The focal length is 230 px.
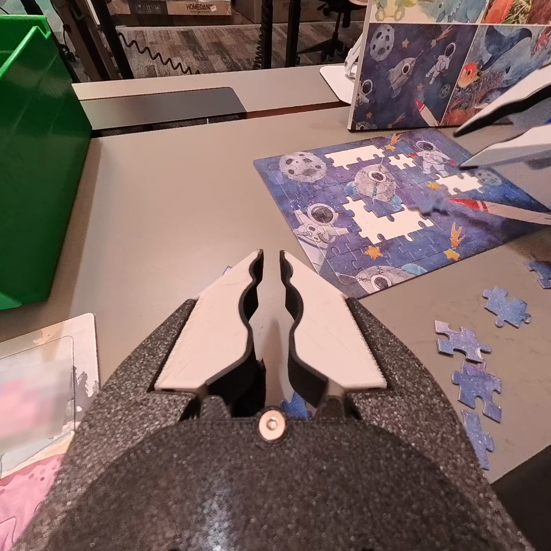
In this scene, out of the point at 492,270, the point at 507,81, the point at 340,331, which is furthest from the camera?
the point at 507,81

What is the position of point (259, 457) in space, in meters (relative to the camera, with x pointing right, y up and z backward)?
(-0.003, -0.037, -0.047)

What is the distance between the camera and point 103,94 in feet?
1.194

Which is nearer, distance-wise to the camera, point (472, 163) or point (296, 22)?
point (472, 163)

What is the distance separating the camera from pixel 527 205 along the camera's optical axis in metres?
0.276

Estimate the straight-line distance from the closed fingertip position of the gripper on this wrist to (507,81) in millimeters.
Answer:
474

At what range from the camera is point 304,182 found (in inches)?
10.94

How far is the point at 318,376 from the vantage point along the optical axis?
6.7cm

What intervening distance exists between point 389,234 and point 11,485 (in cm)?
32.7

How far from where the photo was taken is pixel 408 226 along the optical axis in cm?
24.9

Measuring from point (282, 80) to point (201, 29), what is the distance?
11.152 feet

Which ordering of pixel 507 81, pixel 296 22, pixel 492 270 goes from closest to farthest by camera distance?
pixel 492 270 → pixel 507 81 → pixel 296 22

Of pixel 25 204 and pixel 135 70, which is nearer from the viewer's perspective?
pixel 25 204

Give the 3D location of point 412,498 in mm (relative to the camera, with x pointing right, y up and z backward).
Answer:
(25, -40, -42)

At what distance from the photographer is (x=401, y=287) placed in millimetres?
209

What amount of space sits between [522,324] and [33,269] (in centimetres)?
39.1

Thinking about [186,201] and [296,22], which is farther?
[296,22]

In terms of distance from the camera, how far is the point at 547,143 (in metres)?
0.185

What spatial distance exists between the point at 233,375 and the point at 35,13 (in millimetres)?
2034

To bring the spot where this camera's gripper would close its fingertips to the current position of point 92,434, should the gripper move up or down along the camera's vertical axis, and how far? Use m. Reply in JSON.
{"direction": "down", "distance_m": 0.051}

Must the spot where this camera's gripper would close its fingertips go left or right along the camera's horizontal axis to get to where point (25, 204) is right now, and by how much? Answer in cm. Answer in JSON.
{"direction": "left", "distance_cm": 18.6}

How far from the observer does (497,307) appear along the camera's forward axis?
0.201 meters

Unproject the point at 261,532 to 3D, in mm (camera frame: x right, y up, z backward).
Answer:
(-2, -42, -38)

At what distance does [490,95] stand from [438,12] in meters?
0.155

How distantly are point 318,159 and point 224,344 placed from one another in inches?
11.69

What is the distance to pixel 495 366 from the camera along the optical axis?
0.176 meters

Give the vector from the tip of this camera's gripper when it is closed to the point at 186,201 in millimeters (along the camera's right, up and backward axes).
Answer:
(-97, 65, -98)
